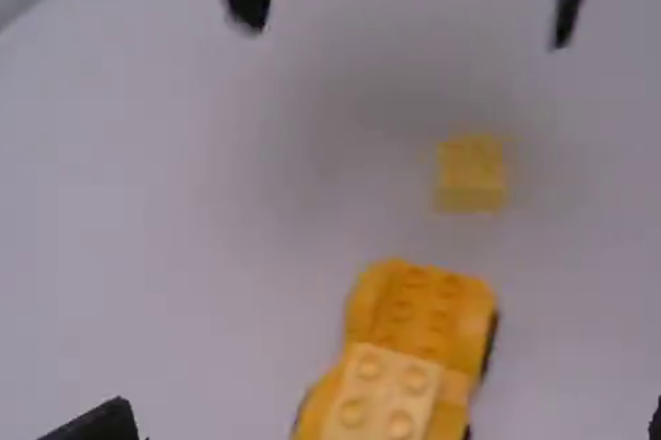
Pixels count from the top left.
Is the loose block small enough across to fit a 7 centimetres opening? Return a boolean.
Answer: true
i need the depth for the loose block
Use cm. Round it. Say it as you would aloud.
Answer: twenty-six centimetres
